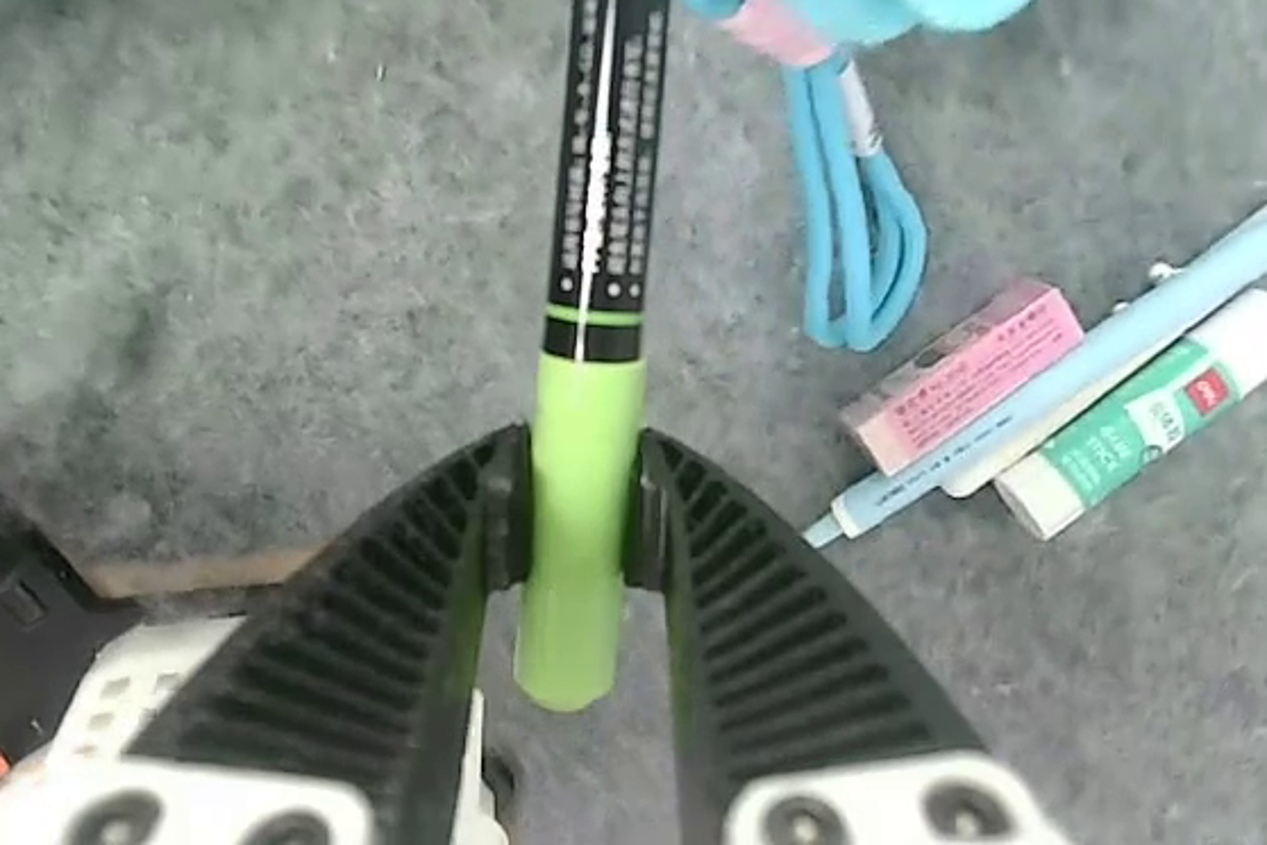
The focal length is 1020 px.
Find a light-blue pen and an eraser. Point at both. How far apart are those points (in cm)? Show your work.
Light-blue pen: pixel (1131, 335), depth ≈ 25.2 cm
Eraser: pixel (959, 375), depth ≈ 24.4 cm
Gap across the image ≈ 4.5 cm
Depth gap = 25.2 − 24.4 = 0.8 cm
Distance = √(gap across the image² + depth gap²) = √(4.5² + 0.8²) = 4.6 cm
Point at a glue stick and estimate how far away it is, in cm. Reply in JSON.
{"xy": [1150, 412], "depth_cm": 25.0}
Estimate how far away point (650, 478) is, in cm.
12.4
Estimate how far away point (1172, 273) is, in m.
0.261
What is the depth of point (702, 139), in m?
0.239
